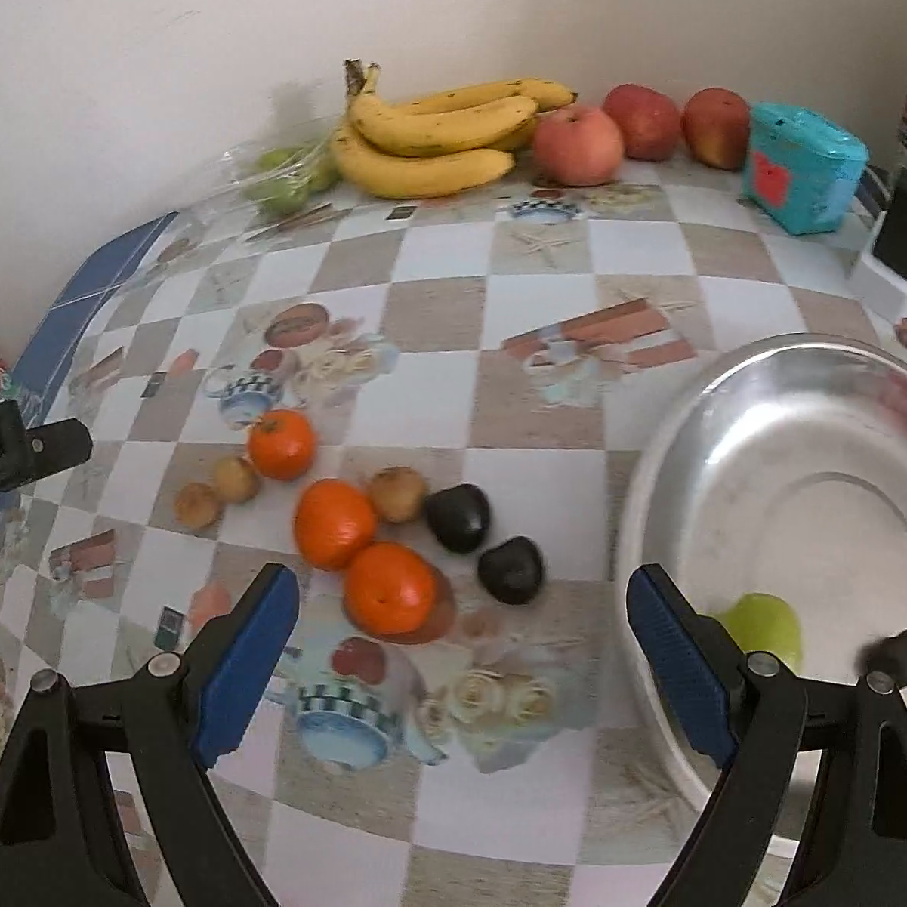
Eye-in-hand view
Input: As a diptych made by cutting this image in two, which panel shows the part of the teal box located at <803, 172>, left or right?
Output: right
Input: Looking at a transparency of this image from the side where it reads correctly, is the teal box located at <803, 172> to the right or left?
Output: right
